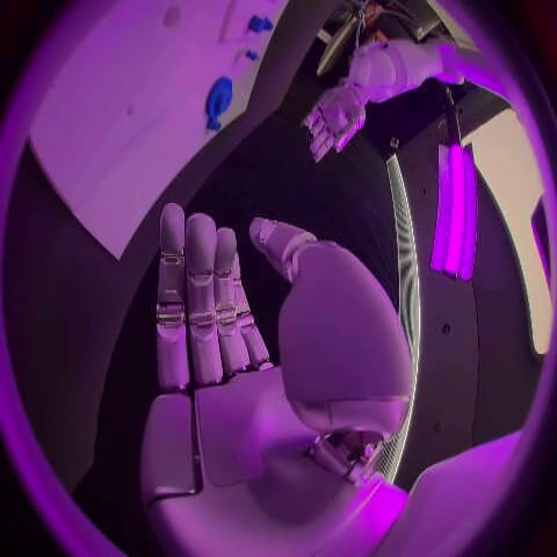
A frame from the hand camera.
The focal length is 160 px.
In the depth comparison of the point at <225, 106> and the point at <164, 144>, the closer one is the point at <164, 144>.
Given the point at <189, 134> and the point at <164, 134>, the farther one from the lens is the point at <189, 134>.
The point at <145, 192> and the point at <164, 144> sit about 2.3 inches from each other.
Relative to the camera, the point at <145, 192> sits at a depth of 6.4 inches.
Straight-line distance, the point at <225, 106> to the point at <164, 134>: 4.8 inches.
